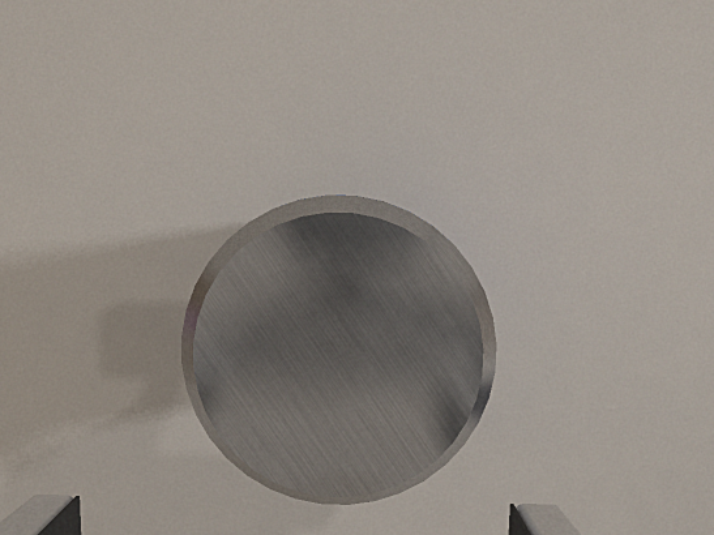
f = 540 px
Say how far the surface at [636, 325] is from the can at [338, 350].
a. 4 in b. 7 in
b. 7 in
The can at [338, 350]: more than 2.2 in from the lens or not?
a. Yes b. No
a. Yes
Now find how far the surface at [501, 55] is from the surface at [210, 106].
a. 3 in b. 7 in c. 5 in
c. 5 in
